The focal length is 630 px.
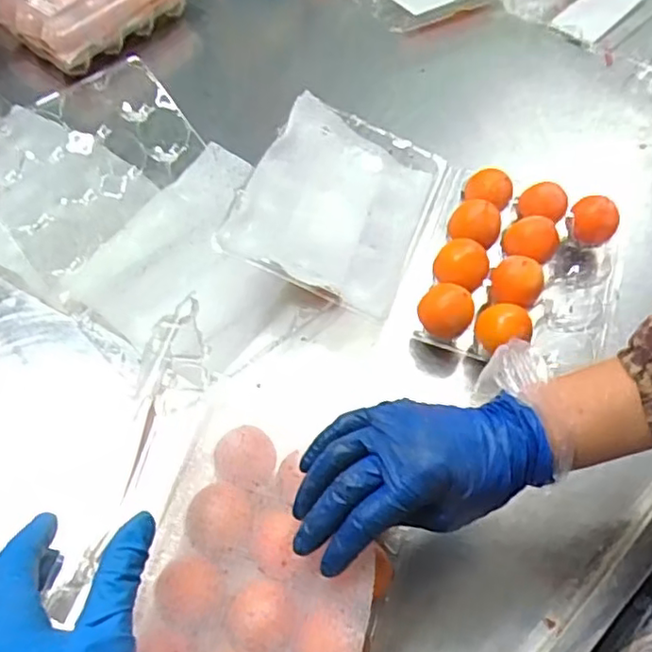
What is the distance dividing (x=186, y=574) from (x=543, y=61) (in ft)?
2.114

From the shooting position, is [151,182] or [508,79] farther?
[508,79]

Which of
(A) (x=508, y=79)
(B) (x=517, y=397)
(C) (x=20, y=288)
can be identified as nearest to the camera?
(B) (x=517, y=397)

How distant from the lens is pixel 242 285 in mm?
529

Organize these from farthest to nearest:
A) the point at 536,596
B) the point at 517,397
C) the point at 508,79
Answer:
the point at 508,79 > the point at 536,596 > the point at 517,397

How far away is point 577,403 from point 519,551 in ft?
0.478

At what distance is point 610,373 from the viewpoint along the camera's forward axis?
36.3 cm

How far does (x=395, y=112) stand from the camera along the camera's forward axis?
2.210 feet

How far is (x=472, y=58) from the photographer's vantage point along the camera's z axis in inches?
28.46

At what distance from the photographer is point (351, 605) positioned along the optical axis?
0.348 metres

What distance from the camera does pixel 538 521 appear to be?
0.453 m

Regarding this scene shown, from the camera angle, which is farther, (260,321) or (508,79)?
(508,79)

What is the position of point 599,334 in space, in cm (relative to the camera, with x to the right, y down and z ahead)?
(20.8, 0.7, 49.3)

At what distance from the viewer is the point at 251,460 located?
39.8 centimetres

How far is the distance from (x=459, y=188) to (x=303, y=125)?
0.155 m

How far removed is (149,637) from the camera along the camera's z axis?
13.49 inches

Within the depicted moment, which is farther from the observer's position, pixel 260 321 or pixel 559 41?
pixel 559 41

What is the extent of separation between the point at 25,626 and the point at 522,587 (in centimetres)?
33.2

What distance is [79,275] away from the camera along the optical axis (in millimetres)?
517

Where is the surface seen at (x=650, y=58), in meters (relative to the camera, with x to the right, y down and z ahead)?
(0.348, -0.287, 0.717)

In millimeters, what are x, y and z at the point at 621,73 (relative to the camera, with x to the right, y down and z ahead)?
(313, -268, 706)

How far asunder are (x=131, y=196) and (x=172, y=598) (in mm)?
349

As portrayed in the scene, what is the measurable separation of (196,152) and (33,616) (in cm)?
45.2
